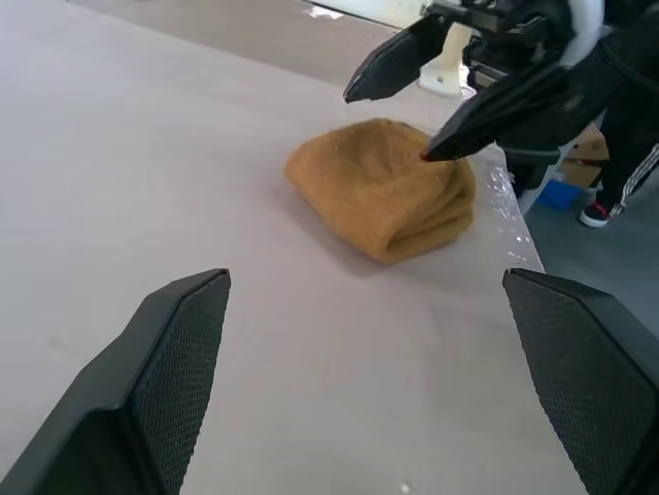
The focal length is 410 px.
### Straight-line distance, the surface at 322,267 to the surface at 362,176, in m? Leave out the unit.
0.057

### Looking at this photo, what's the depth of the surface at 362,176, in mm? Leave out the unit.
217

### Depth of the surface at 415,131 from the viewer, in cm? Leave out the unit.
22.7

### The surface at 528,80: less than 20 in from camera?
yes

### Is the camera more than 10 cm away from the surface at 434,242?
yes

